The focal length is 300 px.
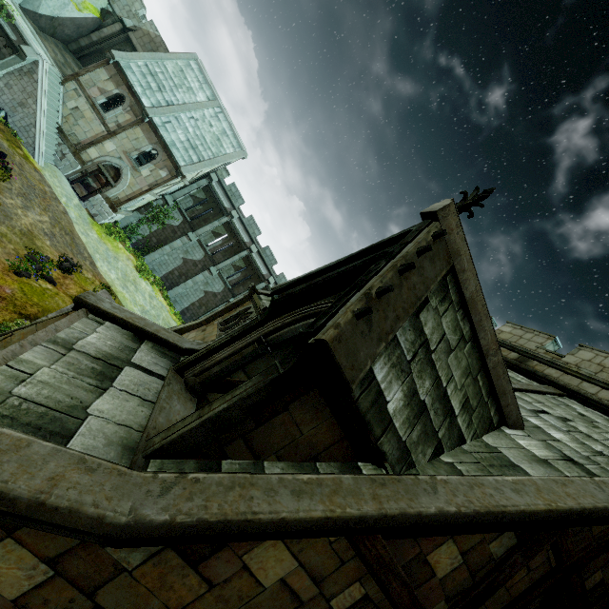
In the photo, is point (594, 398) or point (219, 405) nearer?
point (219, 405)

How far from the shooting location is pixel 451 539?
4012 mm

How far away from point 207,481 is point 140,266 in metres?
26.1

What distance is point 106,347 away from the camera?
5109mm

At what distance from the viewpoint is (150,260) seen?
91.9 ft

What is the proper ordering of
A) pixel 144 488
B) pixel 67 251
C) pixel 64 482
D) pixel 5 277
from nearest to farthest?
1. pixel 64 482
2. pixel 144 488
3. pixel 5 277
4. pixel 67 251

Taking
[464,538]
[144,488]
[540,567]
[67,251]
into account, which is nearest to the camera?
[144,488]

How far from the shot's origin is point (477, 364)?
229 inches

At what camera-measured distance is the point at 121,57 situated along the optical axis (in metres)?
21.1

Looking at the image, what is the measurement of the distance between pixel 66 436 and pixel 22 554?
96cm

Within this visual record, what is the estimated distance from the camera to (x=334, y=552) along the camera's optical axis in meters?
3.53

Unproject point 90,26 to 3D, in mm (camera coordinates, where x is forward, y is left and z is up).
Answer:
(23672, 16607, 21638)

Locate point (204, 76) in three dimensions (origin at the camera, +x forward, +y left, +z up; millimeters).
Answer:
(26016, 8577, 19471)

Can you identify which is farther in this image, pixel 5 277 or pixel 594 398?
pixel 5 277

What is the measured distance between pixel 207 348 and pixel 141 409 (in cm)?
170

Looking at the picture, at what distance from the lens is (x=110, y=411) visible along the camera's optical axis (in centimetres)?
387

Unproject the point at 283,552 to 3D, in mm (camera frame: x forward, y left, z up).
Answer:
(3328, 234, -2709)

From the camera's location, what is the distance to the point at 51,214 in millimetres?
17531

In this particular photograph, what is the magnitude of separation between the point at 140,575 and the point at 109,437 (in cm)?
139

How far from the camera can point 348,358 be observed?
346cm

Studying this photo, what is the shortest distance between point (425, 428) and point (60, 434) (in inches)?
184

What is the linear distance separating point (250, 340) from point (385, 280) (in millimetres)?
2870

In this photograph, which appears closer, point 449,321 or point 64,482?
point 64,482
